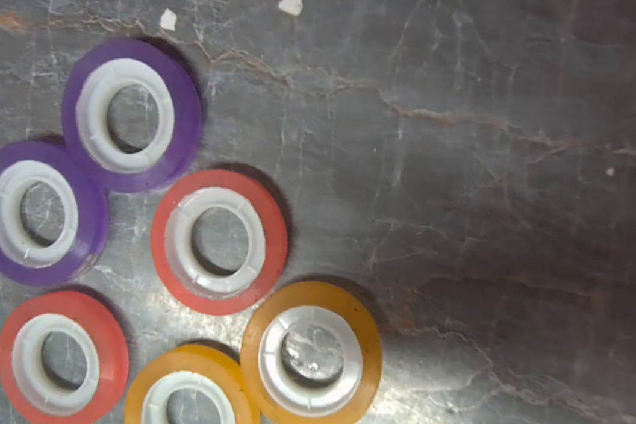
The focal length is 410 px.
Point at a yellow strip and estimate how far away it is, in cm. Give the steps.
Location: (304, 294)
Edges: (240, 358), (382, 358)
Apparent size = 382 - 240 = 142 px
Real size ≈ 5.5 cm
Distance from the camera = focal length × real size / apparent size = 410 × 5.5 / 142 = 15.9 cm
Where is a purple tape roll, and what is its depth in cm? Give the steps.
Location: (119, 63)
Edges: (62, 115), (202, 115)
Apparent size = 202 - 62 = 140 px
Real size ≈ 5.5 cm
Distance from the camera = focal length × real size / apparent size = 410 × 5.5 / 140 = 16.1 cm
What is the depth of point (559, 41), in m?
0.140
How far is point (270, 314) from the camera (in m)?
0.157
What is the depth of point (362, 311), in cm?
15.5
